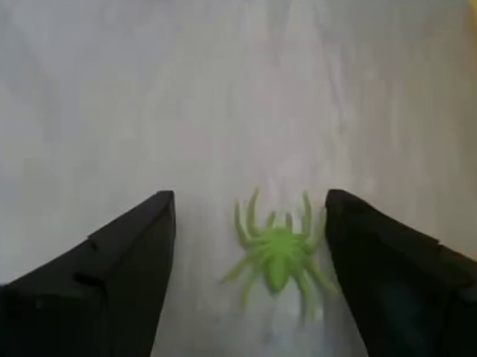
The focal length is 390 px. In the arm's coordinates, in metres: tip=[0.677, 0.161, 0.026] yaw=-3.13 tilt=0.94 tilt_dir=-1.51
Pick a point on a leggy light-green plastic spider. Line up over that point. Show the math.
Leggy light-green plastic spider: at (277, 258)
Spot straight below the gripper: (258, 216)
Gap right in the picture ≈ 0.005 m
Gap up in the picture ≈ -0.012 m
Picture right, in the arm's axes = (cos(yaw), sin(yaw)) = (cos(-3.13), sin(-3.13)) = (-1.000, -0.012)
Picture up, in the arm's axes = (-sin(yaw), cos(yaw)) = (0.012, -1.000)
Move = gap right * picture right + gap up * picture up = 0.005 * (-1.000, -0.012) + (-0.012) * (0.012, -1.000) = (-0.005, 0.012) m
Target = tip + move = (0.677, 0.161) + (-0.005, 0.012) = (0.672, 0.173) m
Distance to move = sqrt((-0.005)^2 + 0.012^2) = 0.013 m
Lined up to begin with (within 0.02 m)? 0.013 < 0.02, so yes
